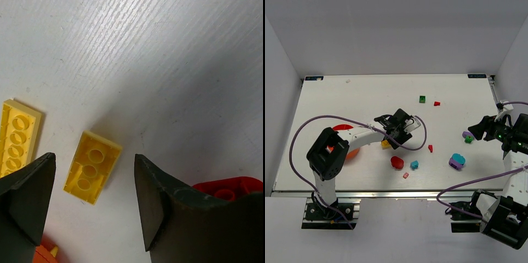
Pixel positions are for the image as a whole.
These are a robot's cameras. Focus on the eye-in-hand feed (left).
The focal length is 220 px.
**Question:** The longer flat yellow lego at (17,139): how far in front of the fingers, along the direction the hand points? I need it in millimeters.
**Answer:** Roughly 39 millimeters ahead of the tips.

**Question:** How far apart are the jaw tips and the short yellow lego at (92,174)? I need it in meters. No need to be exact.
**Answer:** 0.03 meters in a straight line.

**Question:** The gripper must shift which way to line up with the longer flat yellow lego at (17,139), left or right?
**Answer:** Left, that's it.

